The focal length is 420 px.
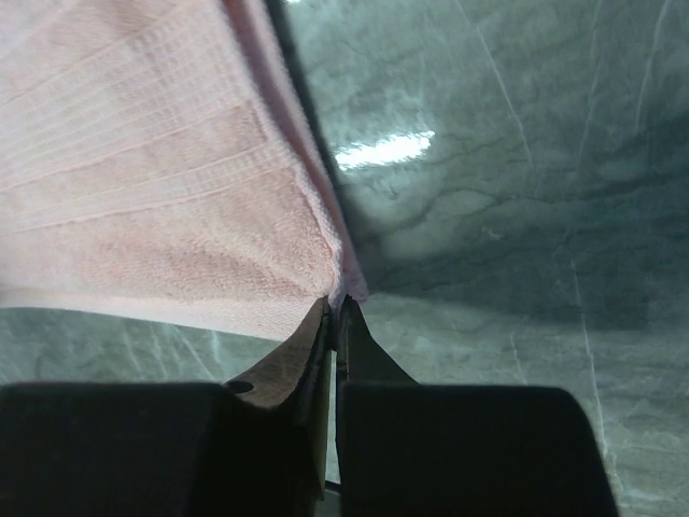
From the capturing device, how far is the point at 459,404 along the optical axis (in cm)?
3.2

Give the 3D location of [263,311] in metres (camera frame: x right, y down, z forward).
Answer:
(-0.041, 0.025, 0.195)

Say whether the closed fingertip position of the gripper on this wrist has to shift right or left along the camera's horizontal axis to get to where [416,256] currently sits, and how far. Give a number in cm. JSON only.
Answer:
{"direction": "right", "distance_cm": 2.6}

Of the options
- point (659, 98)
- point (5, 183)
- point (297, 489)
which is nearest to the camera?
point (297, 489)

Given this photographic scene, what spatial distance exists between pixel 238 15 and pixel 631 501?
8.69 inches

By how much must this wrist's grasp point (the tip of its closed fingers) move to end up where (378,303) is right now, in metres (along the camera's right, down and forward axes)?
(0.015, -0.001, 0.011)

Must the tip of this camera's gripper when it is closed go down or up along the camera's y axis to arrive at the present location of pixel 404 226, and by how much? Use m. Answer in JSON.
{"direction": "up", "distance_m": 0.028}

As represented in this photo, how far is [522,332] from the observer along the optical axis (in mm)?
140

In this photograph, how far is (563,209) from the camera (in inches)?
4.40

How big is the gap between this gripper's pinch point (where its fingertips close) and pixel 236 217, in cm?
5.7

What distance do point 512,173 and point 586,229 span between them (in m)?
0.025

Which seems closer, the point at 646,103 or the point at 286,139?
the point at 646,103

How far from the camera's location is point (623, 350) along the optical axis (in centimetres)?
12.8

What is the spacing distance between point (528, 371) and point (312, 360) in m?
0.093

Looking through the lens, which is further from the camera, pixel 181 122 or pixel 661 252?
pixel 181 122

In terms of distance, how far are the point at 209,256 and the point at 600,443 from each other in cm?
17.4

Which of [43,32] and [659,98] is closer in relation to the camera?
[659,98]

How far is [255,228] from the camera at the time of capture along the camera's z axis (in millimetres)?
168

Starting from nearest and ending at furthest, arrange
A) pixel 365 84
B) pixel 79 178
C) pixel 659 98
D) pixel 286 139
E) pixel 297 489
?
pixel 297 489 → pixel 659 98 → pixel 365 84 → pixel 286 139 → pixel 79 178

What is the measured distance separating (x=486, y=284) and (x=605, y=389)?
2.12 inches

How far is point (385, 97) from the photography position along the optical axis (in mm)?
115

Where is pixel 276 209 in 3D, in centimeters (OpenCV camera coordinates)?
(-2.9, -1.8, 15.8)

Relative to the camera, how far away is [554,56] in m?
0.094

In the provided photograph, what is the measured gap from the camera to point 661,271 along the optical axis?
0.362 feet

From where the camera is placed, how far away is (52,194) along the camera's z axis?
0.727ft

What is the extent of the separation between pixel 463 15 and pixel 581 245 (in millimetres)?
67

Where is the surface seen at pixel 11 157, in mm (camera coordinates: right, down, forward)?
(-177, -51, 217)
